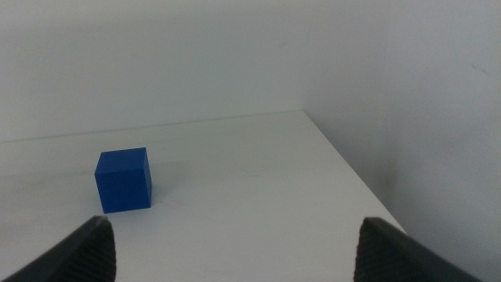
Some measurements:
### Is the blue cube less than 0.5 meters away from the gripper tips or not? Write 1 for yes and 0 for no.
1

